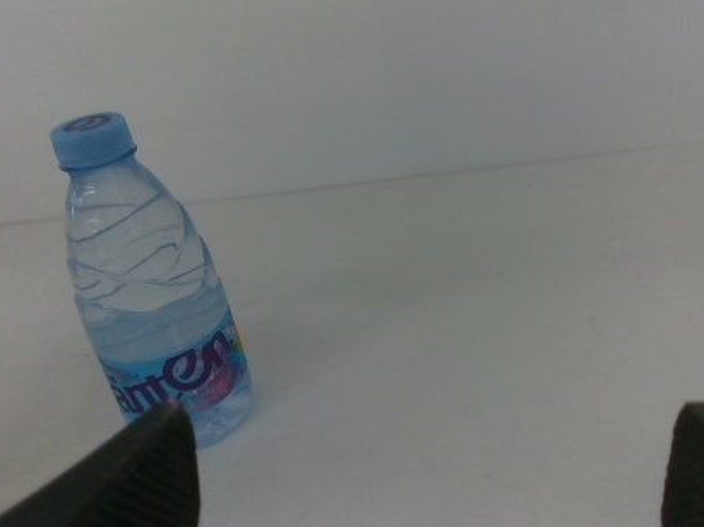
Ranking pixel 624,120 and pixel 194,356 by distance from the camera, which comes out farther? pixel 624,120
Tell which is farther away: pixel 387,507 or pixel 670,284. pixel 670,284
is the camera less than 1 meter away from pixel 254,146 Yes.
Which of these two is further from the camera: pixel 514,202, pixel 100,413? pixel 514,202
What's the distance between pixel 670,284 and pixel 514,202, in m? 0.157
